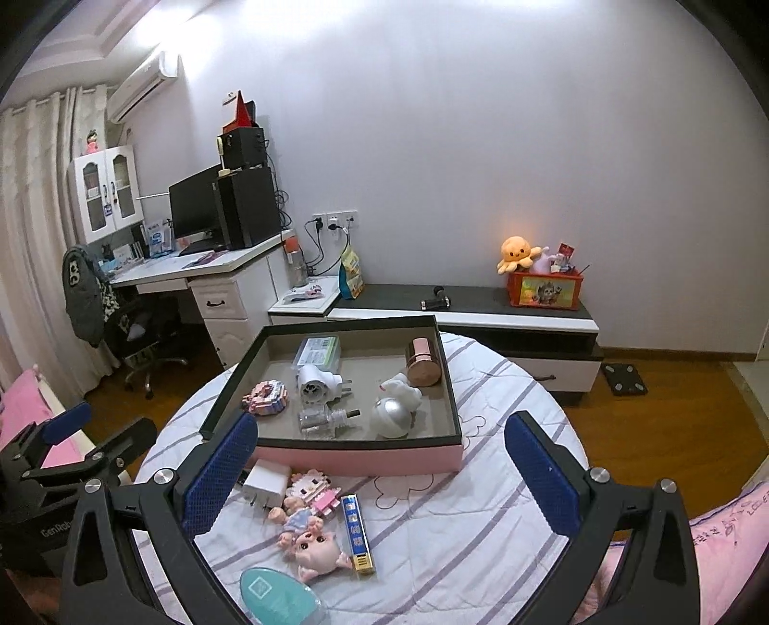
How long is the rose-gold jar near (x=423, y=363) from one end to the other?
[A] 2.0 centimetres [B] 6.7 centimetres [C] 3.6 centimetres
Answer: [B] 6.7 centimetres
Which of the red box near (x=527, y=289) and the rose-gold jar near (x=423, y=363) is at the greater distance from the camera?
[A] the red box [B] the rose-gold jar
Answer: [A] the red box
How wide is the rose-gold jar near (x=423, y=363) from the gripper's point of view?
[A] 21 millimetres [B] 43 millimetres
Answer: [B] 43 millimetres
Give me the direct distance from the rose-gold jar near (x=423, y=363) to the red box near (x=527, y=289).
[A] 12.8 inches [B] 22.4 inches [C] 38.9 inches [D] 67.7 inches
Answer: [C] 38.9 inches
